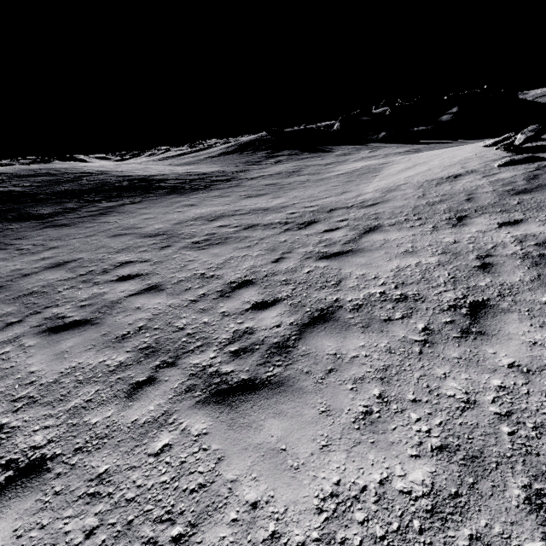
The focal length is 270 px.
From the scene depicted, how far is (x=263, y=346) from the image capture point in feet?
13.3

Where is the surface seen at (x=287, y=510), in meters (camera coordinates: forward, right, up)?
(2.19, 0.11, -1.91)

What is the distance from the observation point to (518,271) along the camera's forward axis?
448 centimetres

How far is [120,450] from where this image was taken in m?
2.90

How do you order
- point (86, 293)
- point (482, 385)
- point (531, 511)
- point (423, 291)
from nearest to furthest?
point (531, 511)
point (482, 385)
point (423, 291)
point (86, 293)

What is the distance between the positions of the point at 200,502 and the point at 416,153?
21.3 m

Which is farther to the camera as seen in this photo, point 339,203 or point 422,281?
point 339,203

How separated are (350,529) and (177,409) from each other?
7.02 ft

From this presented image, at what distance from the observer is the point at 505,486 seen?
6.91 feet

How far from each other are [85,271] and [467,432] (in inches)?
347

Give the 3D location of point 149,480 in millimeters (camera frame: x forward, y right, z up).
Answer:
(2574, -1162, -1959)

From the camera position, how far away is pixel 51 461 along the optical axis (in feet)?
9.49

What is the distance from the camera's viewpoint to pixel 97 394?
3.67 m

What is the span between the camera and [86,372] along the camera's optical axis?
13.4 feet

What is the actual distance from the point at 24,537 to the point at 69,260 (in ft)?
26.1

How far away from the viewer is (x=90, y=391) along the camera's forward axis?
375 centimetres

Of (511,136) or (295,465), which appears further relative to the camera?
(511,136)

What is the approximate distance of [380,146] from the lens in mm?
28188

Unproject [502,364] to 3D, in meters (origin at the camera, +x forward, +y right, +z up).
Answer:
(3.06, 2.57, -1.03)

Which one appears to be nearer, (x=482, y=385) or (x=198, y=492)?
(x=198, y=492)

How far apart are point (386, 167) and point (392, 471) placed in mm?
16248

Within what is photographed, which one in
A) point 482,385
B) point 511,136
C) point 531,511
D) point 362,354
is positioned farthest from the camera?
point 511,136

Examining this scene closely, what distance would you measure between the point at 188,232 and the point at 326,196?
6049mm
